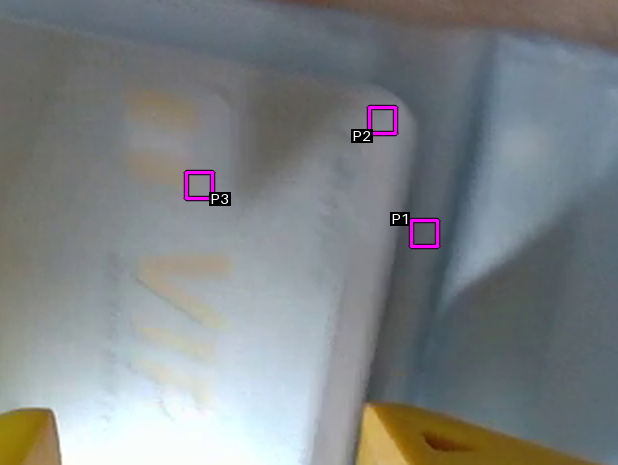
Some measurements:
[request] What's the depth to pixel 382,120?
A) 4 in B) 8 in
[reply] A
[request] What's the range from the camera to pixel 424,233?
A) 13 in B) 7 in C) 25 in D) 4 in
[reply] D
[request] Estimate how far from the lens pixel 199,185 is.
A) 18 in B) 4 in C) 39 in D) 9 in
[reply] B
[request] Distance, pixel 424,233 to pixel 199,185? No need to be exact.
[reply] 1 in
